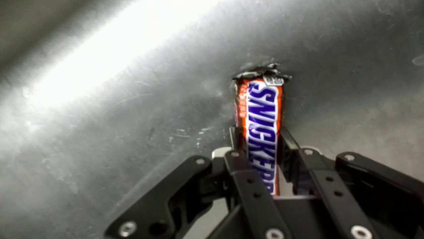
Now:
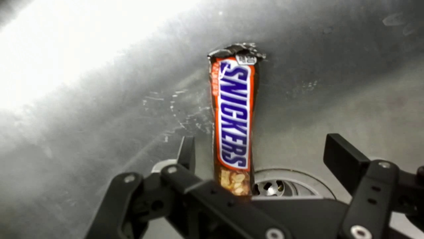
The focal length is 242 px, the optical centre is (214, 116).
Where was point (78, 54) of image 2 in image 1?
[107, 94]
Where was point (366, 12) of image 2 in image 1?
[395, 52]
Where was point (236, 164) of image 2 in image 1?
hidden
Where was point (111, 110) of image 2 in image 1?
[137, 146]
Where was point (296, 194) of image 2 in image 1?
hidden
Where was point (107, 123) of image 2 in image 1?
[133, 160]
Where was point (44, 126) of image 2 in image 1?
[71, 163]
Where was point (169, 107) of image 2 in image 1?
[195, 144]
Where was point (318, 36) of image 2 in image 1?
[346, 75]
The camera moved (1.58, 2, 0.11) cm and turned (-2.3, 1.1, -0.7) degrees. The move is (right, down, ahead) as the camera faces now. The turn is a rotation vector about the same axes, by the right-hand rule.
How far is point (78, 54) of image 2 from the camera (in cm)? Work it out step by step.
In image 1: (107, 94)
Lens distortion: small
Without the rotation = (107, 94) rotated by (2.3, -1.1, 0.7) degrees = (101, 83)
Shift in y = 83 - 54 = 29 px
Pixels from centre = 83 - 116 = -33 px
Depth = (focal length * move down - pixels from centre * move ahead) / shift = (242 * 2 - (-33) * 0.11) / 29 = (484 - (-3.63)) / 29 = 487.63 / 29 = 16.8 cm
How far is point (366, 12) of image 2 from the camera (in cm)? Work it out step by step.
In image 1: (395, 52)
Lens distortion: small
Without the rotation = (395, 52) rotated by (2.3, -1.1, 0.7) degrees = (391, 45)
Shift in y = 45 - 12 = 33 px
Pixels from centre = 45 - 116 = -71 px
Depth = (focal length * move down - pixels from centre * move ahead) / shift = (242 * 2 - (-71) * 0.11) / 33 = (484 - (-7.81)) / 33 = 491.81 / 33 = 14.9 cm
